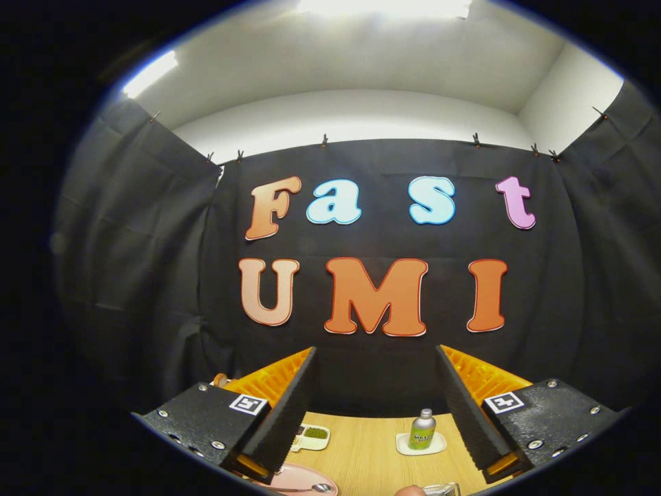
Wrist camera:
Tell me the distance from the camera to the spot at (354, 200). approximately 84.6 centimetres
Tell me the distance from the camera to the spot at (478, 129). approximately 102.3 centimetres
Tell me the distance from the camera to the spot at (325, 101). approximately 128.3 centimetres
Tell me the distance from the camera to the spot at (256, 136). approximately 127.4 centimetres
